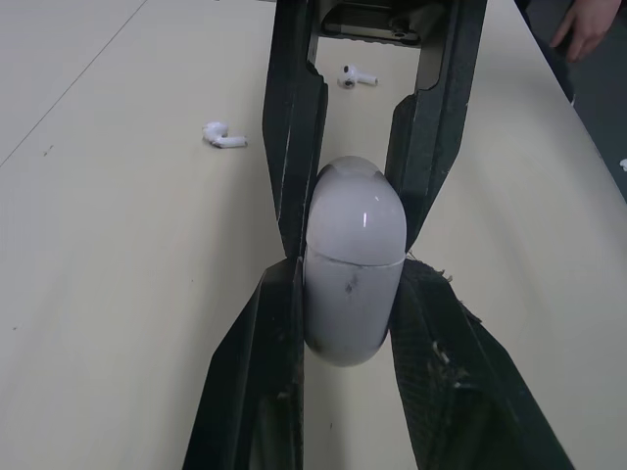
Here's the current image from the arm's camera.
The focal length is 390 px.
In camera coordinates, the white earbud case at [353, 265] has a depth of 2.8 inches.
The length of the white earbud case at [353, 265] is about 1.9 inches.
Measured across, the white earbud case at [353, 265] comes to 0.8 inches.
